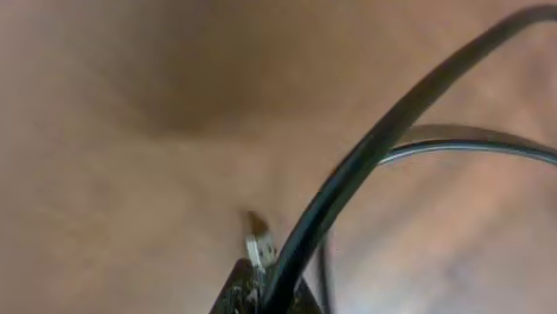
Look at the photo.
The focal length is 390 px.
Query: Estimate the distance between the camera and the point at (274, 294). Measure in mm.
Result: 73 millimetres
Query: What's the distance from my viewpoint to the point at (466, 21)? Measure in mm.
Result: 158 millimetres
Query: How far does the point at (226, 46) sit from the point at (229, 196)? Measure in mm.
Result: 62 millimetres
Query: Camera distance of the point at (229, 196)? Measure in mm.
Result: 160 millimetres
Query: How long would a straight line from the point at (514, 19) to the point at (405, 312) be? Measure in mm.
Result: 126 millimetres
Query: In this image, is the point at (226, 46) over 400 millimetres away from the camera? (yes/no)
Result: no
